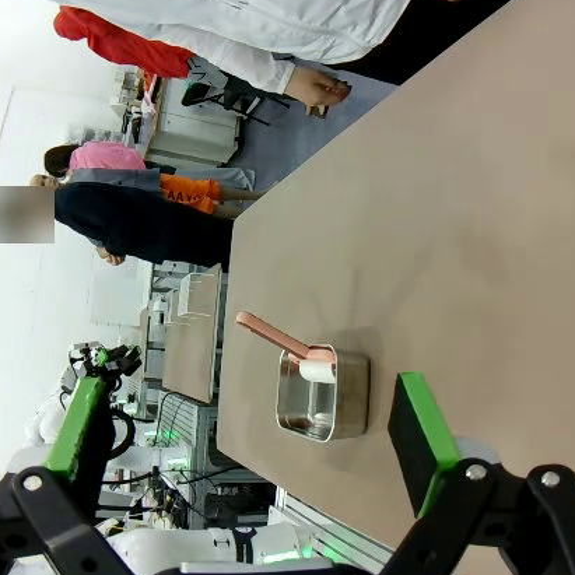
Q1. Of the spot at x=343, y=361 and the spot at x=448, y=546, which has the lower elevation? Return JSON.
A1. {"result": "spot at x=343, y=361"}

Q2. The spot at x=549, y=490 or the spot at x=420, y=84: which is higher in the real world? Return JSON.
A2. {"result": "spot at x=549, y=490"}

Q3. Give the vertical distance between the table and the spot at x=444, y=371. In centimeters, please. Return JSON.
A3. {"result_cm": 0.0}

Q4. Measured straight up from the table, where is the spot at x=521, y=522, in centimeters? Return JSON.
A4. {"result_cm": 26.5}

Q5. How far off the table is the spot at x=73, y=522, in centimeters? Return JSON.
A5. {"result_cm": 36.7}

